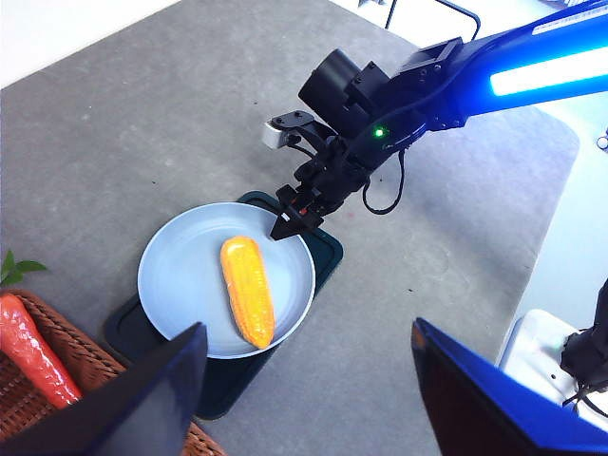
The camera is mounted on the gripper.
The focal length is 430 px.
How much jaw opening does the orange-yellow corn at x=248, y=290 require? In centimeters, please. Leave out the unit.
4.7
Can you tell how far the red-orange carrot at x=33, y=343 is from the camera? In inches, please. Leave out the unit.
15.5
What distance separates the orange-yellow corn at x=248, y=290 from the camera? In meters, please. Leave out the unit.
0.485
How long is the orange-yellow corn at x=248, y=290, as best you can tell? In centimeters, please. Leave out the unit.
13.5
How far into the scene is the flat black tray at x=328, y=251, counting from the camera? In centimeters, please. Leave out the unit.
58.1
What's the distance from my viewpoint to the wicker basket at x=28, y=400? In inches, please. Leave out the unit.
16.2
